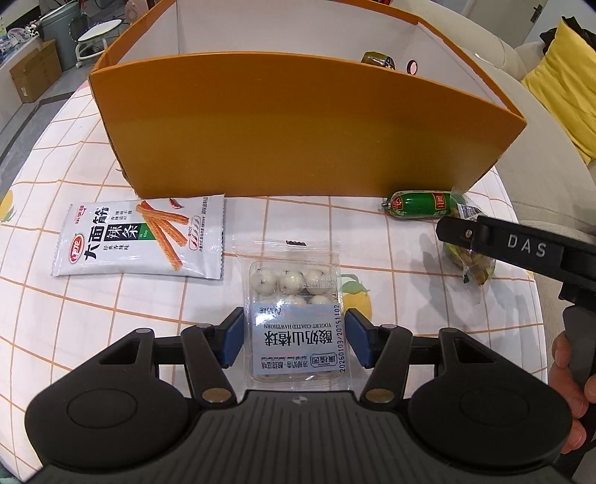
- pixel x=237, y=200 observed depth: 197 millimetres.
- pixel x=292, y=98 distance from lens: 126 millimetres.
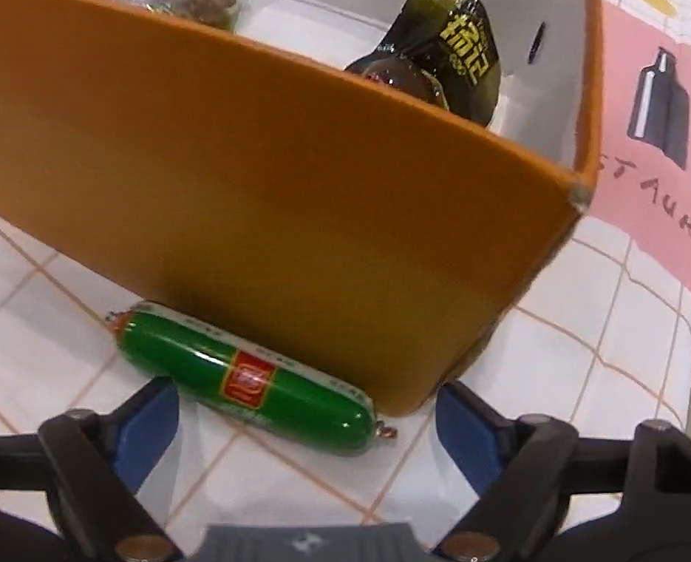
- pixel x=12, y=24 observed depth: 95 millimetres.
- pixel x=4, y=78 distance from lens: 111 millimetres.
